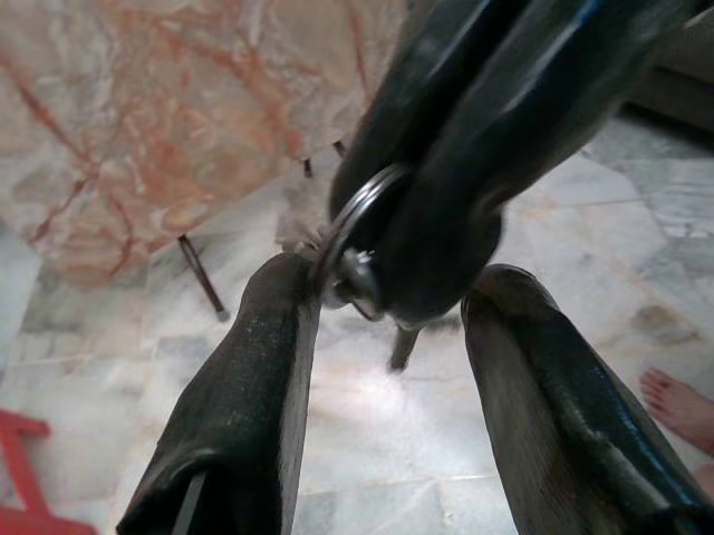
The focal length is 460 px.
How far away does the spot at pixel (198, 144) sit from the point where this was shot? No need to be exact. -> Estimated at 81 centimetres.
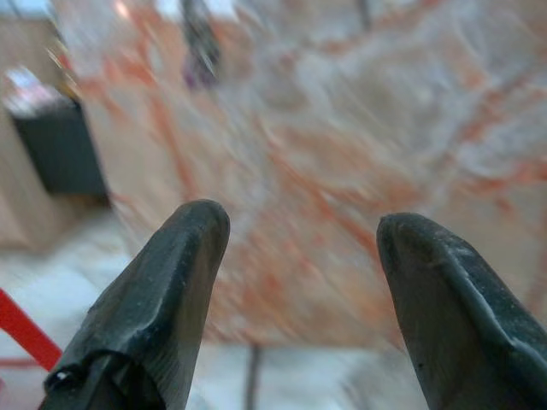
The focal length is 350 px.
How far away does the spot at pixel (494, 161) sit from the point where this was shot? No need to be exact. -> Estimated at 48 centimetres.
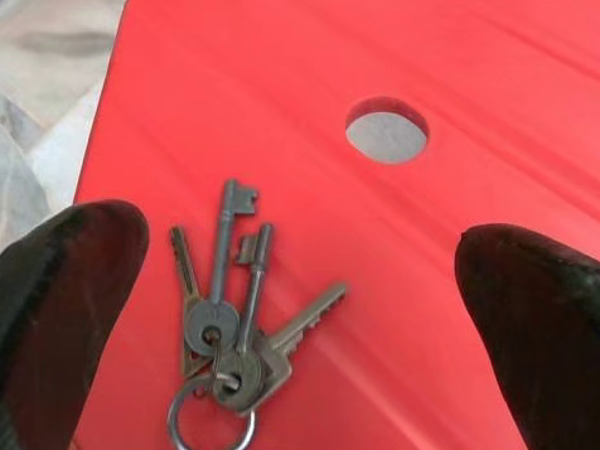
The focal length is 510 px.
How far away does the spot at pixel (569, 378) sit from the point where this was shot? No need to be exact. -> Estimated at 7 centimetres.
